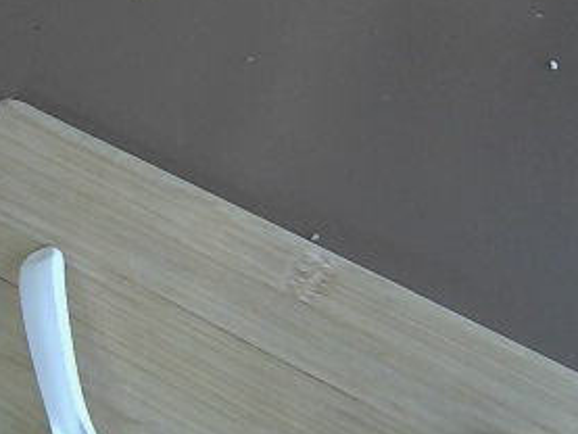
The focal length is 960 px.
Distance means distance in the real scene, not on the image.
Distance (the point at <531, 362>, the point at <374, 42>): 0.13 meters
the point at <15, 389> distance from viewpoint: 0.38 meters
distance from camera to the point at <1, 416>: 0.38 meters
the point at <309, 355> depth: 0.35 meters
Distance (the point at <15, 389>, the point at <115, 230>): 0.07 meters
